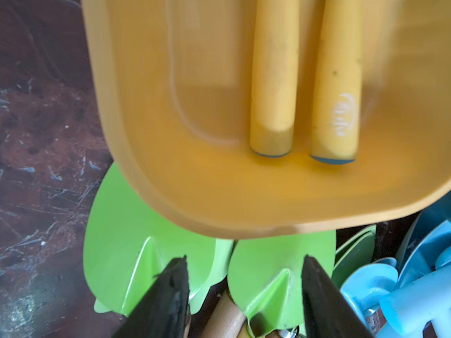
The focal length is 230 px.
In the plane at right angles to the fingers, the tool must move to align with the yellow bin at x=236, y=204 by 0.003 metres left and 0.017 metres up.
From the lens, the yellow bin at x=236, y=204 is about 0.103 metres away.
